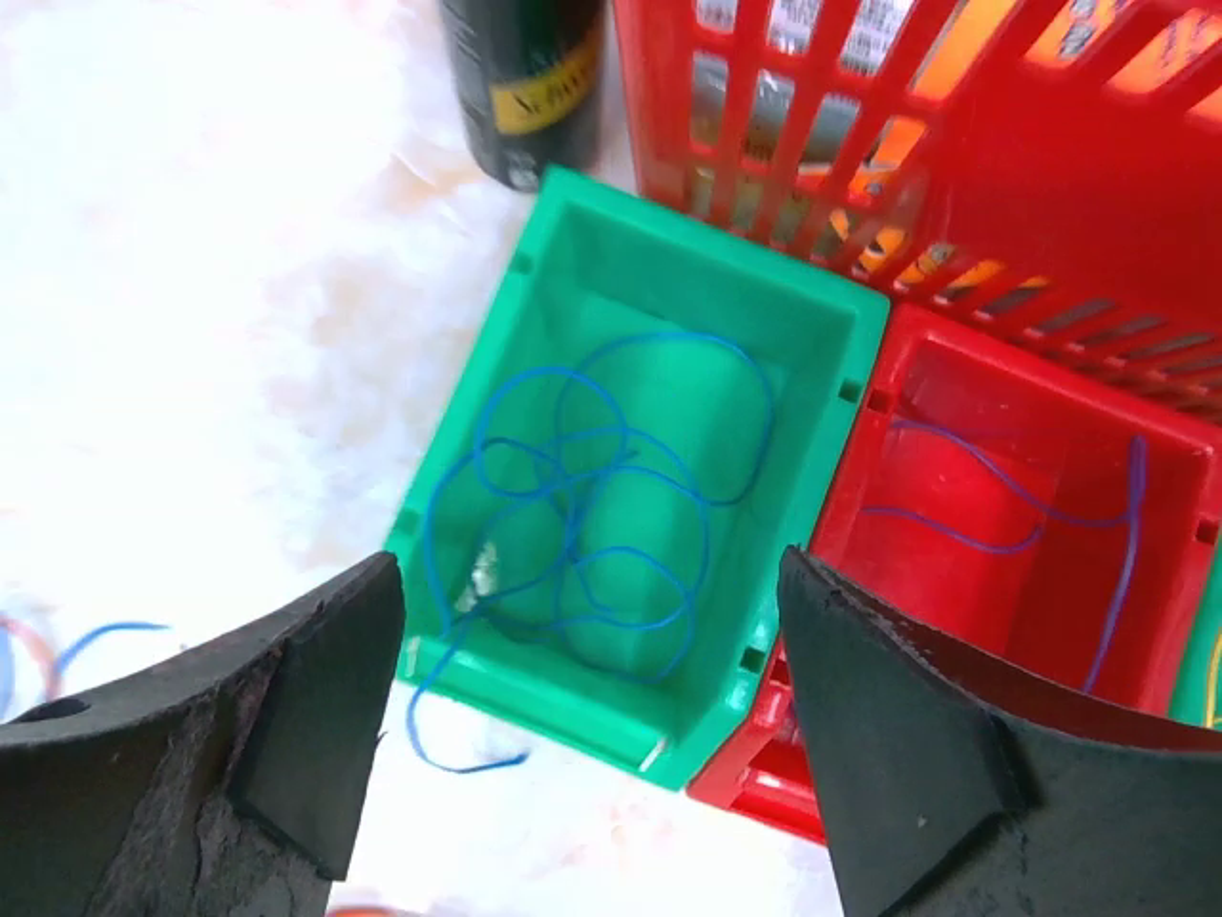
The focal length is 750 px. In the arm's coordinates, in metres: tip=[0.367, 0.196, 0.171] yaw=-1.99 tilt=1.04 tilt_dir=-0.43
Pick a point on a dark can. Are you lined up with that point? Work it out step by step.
Dark can: at (524, 56)
Spot straight below the gripper: (587, 580)
Error right in the image ≈ -0.022 m
Error up in the image ≈ 0.160 m
Image right, in the arm's axes = (cos(yaw), sin(yaw)) = (cos(-1.99), sin(-1.99)) = (-0.407, -0.913)
Image up, in the arm's axes = (-sin(yaw), cos(yaw)) = (0.913, -0.407)
Move = error right · image right + error up · image up = -0.022 · (-0.407, -0.913) + 0.160 · (0.913, -0.407) = (0.155, -0.045) m
Target = tip + move = (0.367, 0.196) + (0.155, -0.045) = (0.522, 0.151) m
Length of the move = √(0.155² + (-0.045)²) = 0.161 m
Lined up (within 0.02 m)? 0.161 ≥ 0.02, so no
